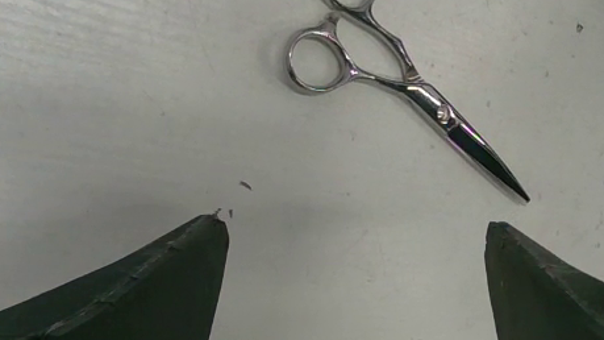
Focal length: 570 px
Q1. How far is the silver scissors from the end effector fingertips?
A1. Roughly 106 mm.

